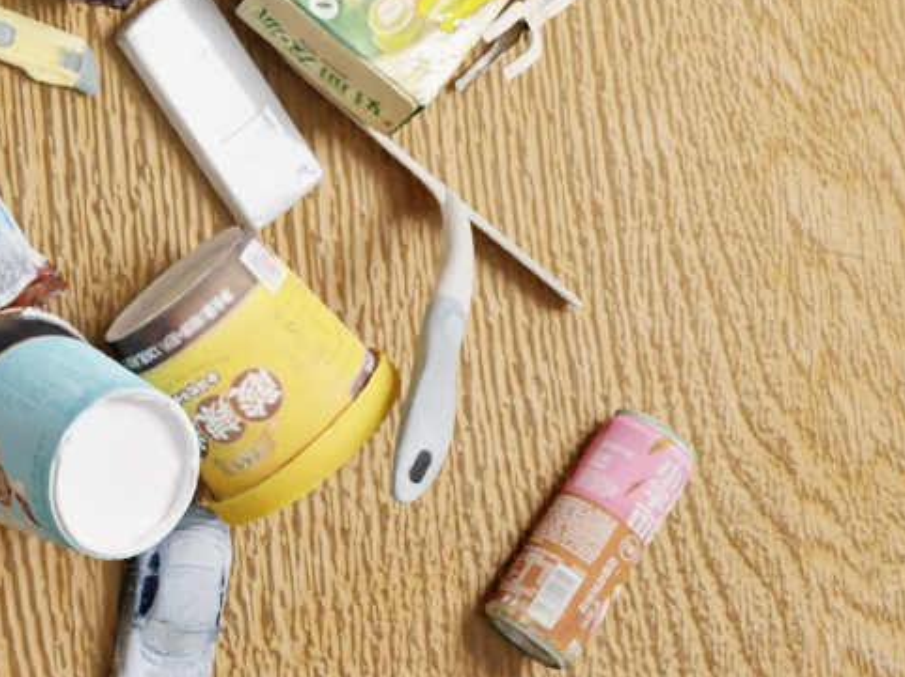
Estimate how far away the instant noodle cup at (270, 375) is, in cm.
87.9
